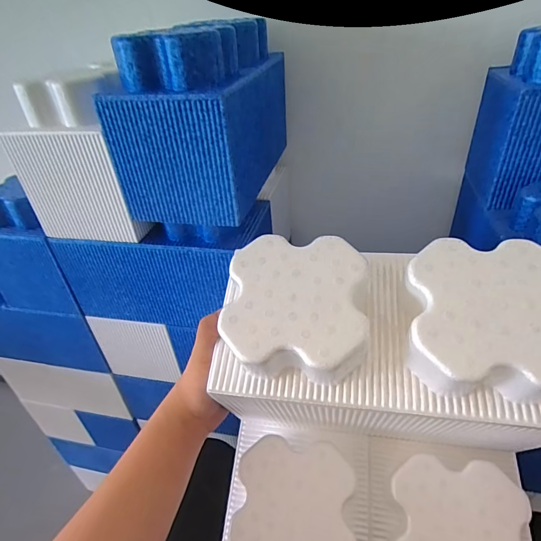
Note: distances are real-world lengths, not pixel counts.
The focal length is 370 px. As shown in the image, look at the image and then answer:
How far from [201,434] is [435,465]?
227 mm

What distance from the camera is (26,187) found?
48.5cm

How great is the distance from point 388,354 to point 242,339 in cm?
12.7

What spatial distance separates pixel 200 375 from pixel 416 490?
0.230m

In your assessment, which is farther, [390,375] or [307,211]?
[307,211]

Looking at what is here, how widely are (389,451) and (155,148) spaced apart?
0.432 metres

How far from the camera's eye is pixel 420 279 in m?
0.288

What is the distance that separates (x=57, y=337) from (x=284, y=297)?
0.570 meters

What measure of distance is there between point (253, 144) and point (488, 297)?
12.92 inches

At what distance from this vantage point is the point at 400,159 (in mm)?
682

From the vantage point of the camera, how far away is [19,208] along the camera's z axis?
540mm

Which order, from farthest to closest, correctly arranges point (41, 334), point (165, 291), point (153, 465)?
point (41, 334)
point (165, 291)
point (153, 465)

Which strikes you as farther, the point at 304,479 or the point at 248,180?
the point at 248,180

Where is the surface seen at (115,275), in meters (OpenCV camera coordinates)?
(-0.234, 0.008, 0.553)

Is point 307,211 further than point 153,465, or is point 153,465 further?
point 307,211

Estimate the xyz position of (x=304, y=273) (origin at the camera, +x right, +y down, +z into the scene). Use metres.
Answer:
(0.028, 0.003, 0.307)

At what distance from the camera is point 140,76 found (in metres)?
0.383

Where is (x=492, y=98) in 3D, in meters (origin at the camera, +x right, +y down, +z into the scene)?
(0.311, -0.240, 0.514)

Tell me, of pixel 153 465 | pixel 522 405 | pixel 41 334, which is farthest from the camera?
pixel 41 334

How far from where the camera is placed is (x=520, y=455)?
1.264 ft

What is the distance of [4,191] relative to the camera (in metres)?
0.556

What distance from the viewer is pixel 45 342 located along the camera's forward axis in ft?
2.281

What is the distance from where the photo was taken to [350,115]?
2.165 feet
